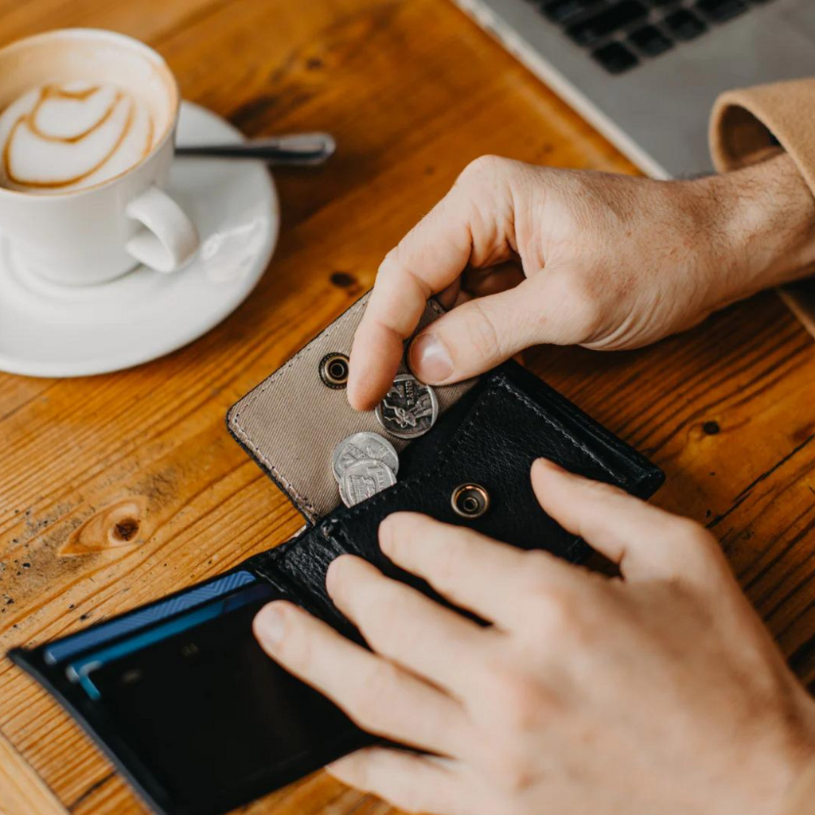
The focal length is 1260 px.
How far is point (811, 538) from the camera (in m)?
0.50
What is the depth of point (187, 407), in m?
0.53
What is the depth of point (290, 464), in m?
0.48
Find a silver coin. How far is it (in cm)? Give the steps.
Position in the image: (363, 452)
Edges: (333, 457), (393, 448)
Size in pixels = sqrt((393 - 333)^2 + (457 - 448)^2) = 61 px
Actual size: about 2.3 cm
Depth = focal length * actual size / size in pixels = 1260 * 2.3 / 61 = 47.5 cm
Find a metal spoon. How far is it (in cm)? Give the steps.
Position in the image: (271, 149)
Edges: (175, 150), (335, 147)
Size in pixels = sqrt((335 - 175)^2 + (150 - 147)^2) = 160 px
Actual size: about 7.5 cm
Depth = focal length * actual size / size in pixels = 1260 * 7.5 / 160 = 59.1 cm
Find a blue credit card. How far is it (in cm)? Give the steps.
Position in the image: (146, 617)
Edges: (43, 656), (253, 575)
Size in pixels = sqrt((253 - 43)^2 + (656 - 575)^2) = 225 px
Actual size: about 7.8 cm
Depth = focal length * actual size / size in pixels = 1260 * 7.8 / 225 = 43.7 cm
